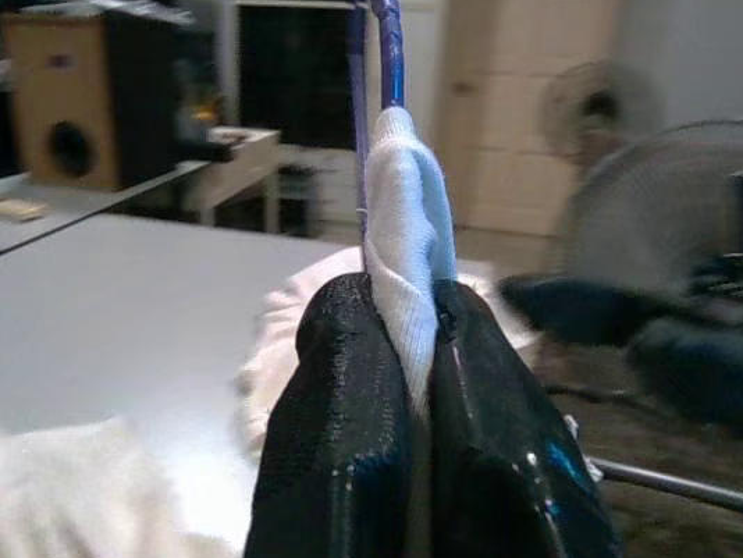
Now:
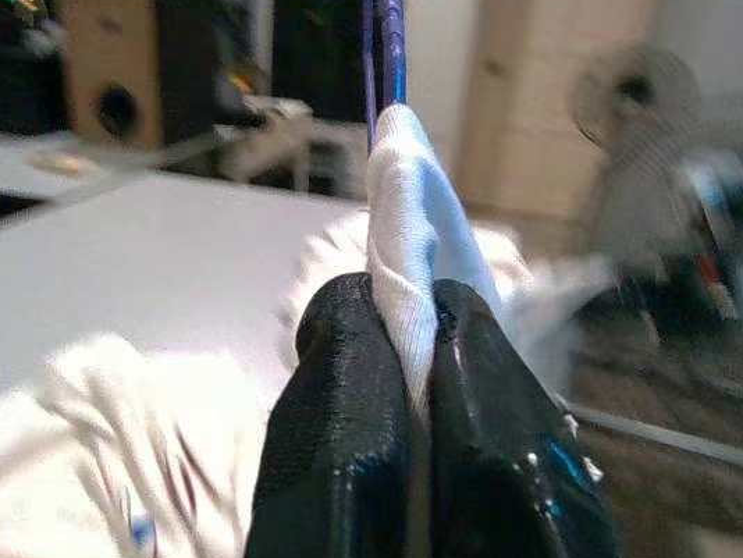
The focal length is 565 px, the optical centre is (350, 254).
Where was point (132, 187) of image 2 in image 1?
[86, 232]
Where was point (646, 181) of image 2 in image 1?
[621, 207]
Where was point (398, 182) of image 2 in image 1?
moved
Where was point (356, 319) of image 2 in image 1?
on the gripper
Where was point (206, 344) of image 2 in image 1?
[156, 418]
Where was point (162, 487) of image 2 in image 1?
out of view
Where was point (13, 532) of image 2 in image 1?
out of view
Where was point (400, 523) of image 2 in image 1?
on the gripper
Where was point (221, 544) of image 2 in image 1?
out of view
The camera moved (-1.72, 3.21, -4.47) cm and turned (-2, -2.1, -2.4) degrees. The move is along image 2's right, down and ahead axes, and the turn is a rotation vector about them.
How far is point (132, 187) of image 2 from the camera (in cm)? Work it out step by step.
In image 1: (86, 232)
Lens distortion: small
Without the rotation = (86, 232) rotated by (2, 2.1, 2.4) degrees = (112, 202)
Shift in x = 112 - 132 = -20 px
Pixels from centre = 112 - 350 = -238 px
Depth = (focal length × move right - pixels from centre × move ahead) / shift = (565 × (-1.72) - (-238) × (-4.47)) / (-20) = (-971.8 - 1063.86) / (-20) = -2035.66 / (-20) = 101.8 cm
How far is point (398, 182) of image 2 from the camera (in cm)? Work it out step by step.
In image 1: it moved, so can't triangulate
Estimated depth ≈ 8.7 cm
